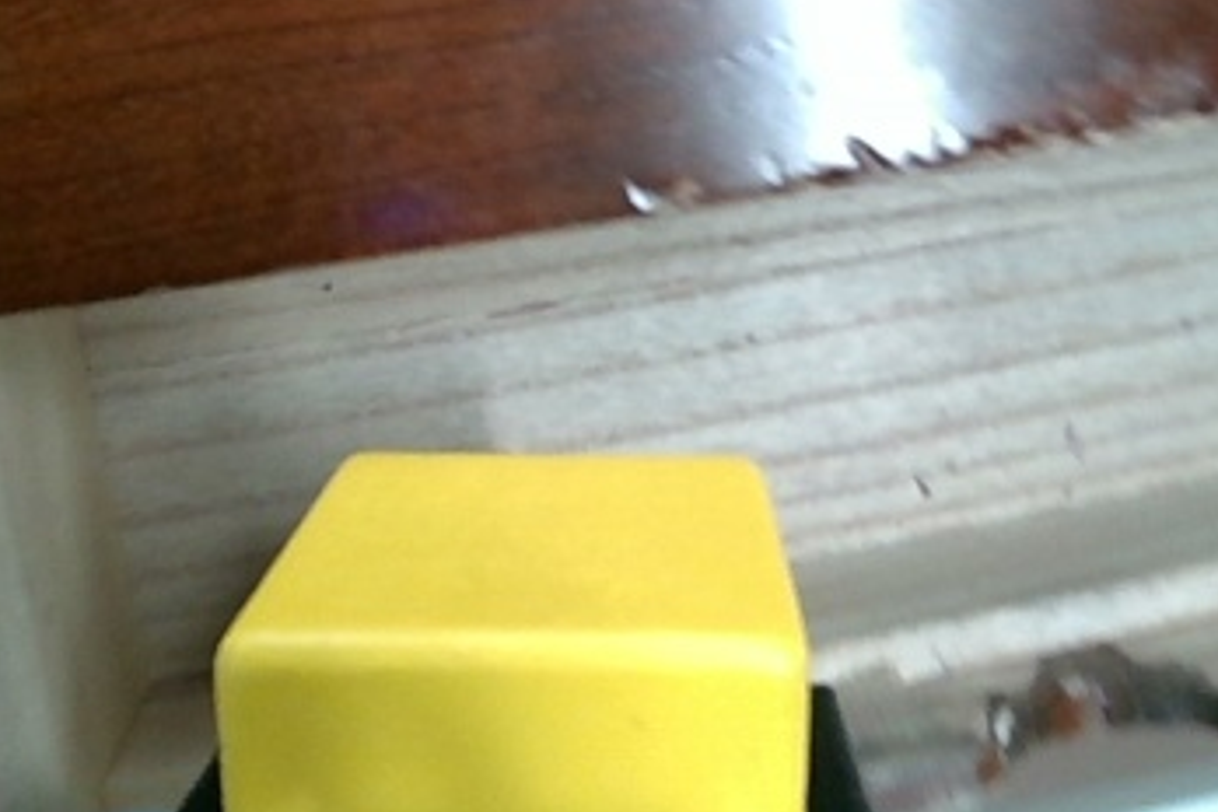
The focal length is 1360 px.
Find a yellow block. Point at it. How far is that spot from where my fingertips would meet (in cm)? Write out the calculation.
Where the fingertips would meet: pixel (556, 757), depth ≈ 16.4 cm
Yellow block: pixel (516, 677), depth ≈ 11.5 cm
Forward = object depth − fingertip depth = 11.5 − 16.4 = -4.9 cm
Right of the fingertips ≈ 0.0 cm
Down from the fingertips ≈ -2.5 cm
Distance = √(forward² + right² + down²) = √((-4.9)² + 0.0² + (-2.5)²) = 5.5 cm
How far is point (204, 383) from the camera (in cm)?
23.7
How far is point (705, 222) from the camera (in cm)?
24.8
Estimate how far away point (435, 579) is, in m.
0.13
